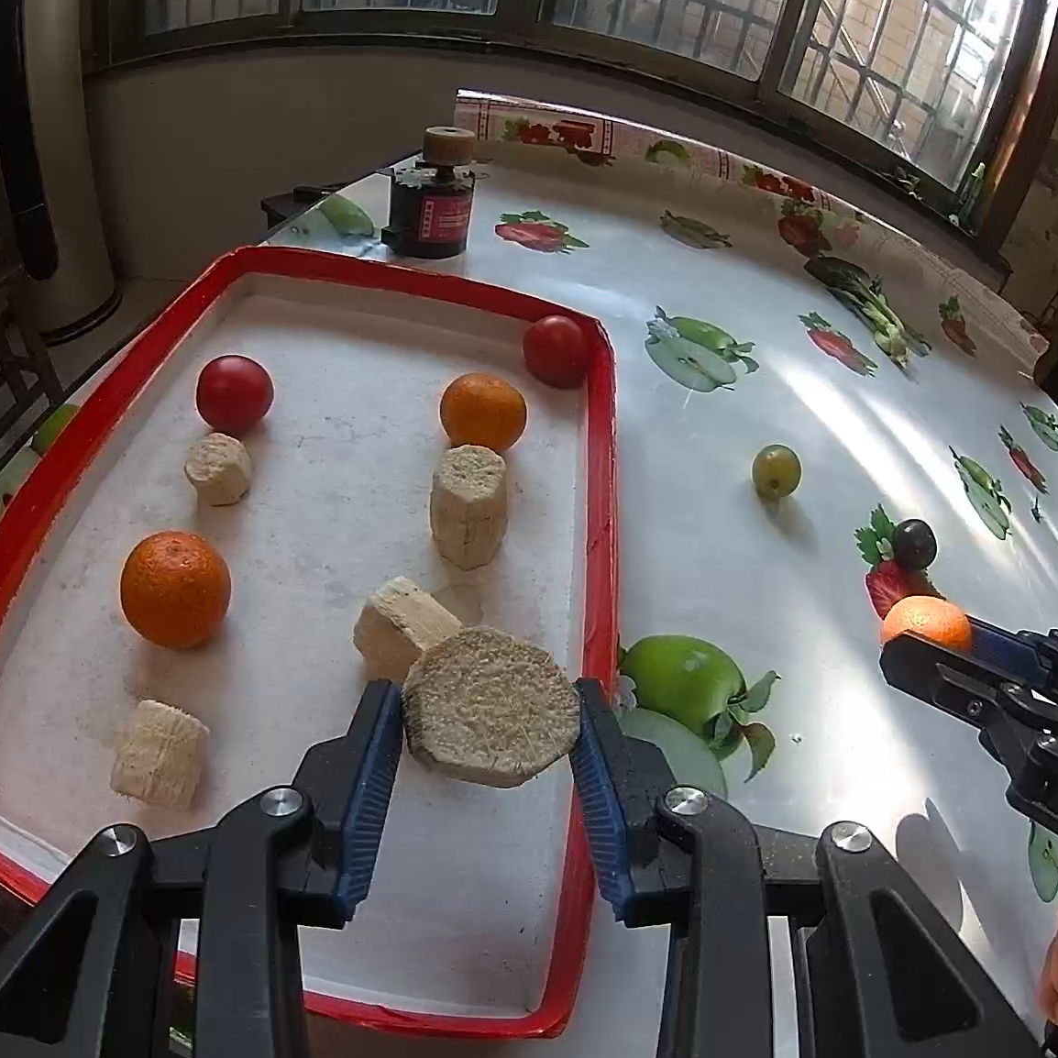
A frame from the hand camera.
- to bring the large orange @ 176,578 to the round green grape-like fruit @ 776,466, closer to camera or farther from camera?
- Farther.
- Right or left? Which way must the red-rimmed tray @ 7,569 be moved for it to appear horizontally centred in the photo?
- Right.
- As the camera sees it, how much left or right, up or down, and forward or back does the red-rimmed tray @ 7,569 need to travel to get to the round green grape-like fruit @ 776,466?
- Right by 30.7 cm; up by 4.7 cm; forward by 9.8 cm.
- Is the 4.9 cm finger gap wide enough to fit the beige cylindrical chunk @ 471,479?
- Yes.
- Which direction, right or left, would a robot push the large orange @ 176,578 to get it to the red-rimmed tray @ 7,569?
- Left.
- The large orange @ 176,578 doesn't move. Which way, right or left, does the beige cylindrical chunk need to travel in the image to reach it?
- Left.
